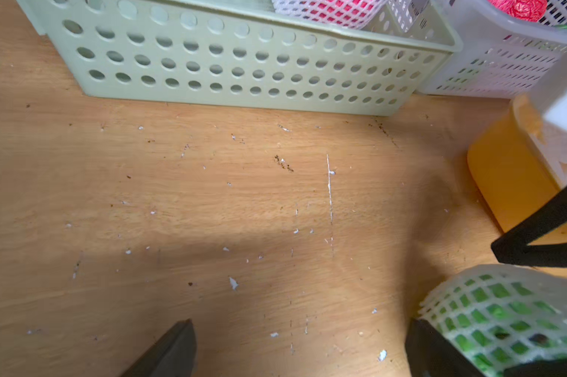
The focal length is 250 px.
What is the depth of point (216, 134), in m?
0.198
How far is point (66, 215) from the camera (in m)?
0.147
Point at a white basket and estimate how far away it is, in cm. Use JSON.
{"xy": [157, 33], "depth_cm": 14.5}
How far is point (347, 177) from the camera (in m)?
0.218
